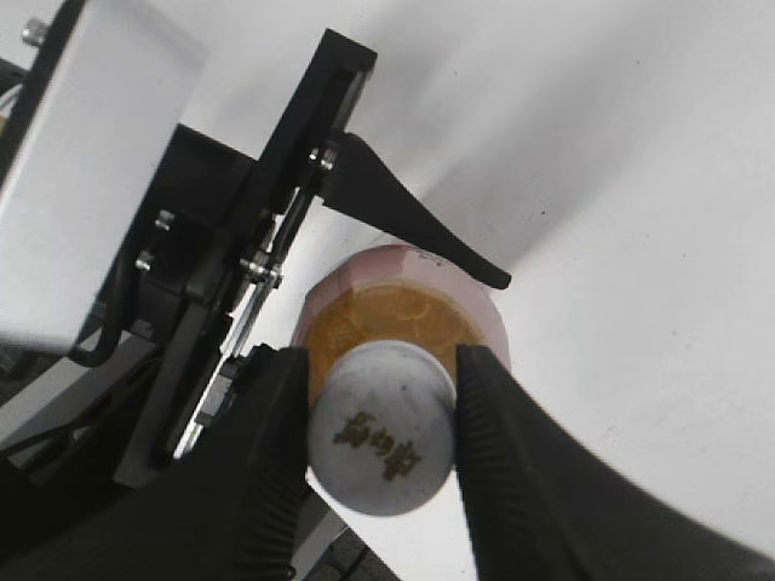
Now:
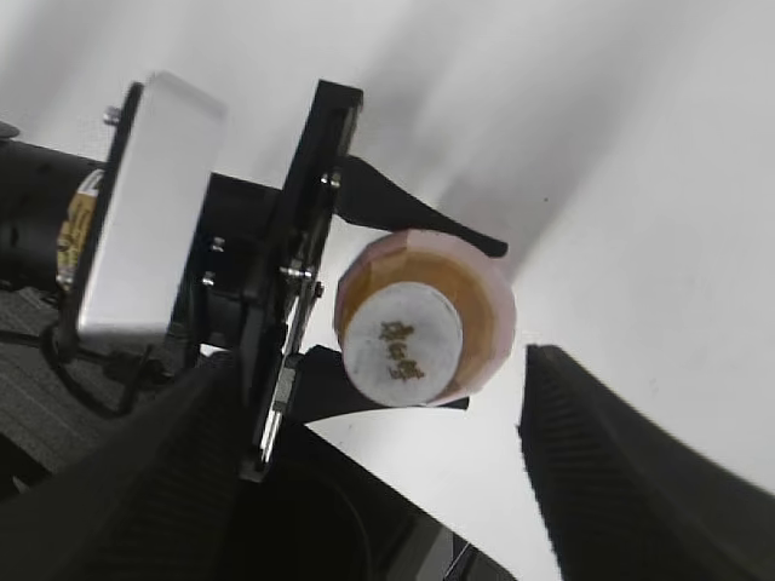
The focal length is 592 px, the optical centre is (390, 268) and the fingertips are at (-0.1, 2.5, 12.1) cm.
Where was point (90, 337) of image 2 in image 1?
out of view
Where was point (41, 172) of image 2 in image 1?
out of view
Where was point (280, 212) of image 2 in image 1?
[251, 190]
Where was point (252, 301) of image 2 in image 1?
[195, 299]
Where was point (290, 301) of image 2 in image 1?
[241, 293]
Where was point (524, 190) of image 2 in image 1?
[524, 196]
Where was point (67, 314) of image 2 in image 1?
out of view
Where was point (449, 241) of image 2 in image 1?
[451, 275]
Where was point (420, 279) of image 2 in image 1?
[412, 332]
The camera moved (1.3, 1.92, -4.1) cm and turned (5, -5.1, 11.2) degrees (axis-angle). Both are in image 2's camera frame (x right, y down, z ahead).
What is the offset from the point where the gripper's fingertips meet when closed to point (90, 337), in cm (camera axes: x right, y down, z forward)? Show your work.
Match in image 1: out of view, so can't triangulate
Depth: about 15.0 cm
Right of the camera = (x - centre x) * depth / focal length = (90 - 390) * 15.0 / 592 = -7.6 cm
Down from the camera = (y - centre y) * depth / focal length = (337 - 268) * 15.0 / 592 = 1.7 cm
Offset = (right, down, depth) - fingertips = (-7.6, 1.7, 15.0) - (-0.1, 2.5, 12.1) = (-7.5, -0.8, 2.9) cm
Between the fingers? no
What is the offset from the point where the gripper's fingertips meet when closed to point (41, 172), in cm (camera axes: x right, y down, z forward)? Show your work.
Match in image 1: out of view, so can't triangulate
Depth: about 21.5 cm
Right of the camera: about -12.5 cm
Down from the camera: about -3.5 cm
Offset = (right, down, depth) - fingertips = (-12.5, -3.5, 21.5) - (-0.1, 2.5, 12.1) = (-12.4, -6.0, 9.4) cm
Between the fingers? no
